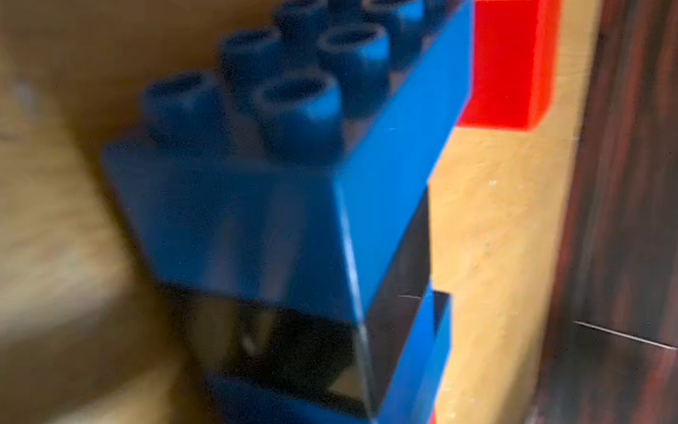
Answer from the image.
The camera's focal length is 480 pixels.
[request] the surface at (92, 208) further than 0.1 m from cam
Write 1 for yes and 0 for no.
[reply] 0
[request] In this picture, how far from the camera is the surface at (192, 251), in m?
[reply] Approx. 0.061 m.
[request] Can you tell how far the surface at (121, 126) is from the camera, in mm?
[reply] Approx. 65 mm.
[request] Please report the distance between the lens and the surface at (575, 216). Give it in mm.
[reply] Approx. 591 mm.
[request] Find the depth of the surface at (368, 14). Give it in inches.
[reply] Approx. 2.9 in.
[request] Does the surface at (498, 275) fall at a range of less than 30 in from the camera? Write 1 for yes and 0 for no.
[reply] 1
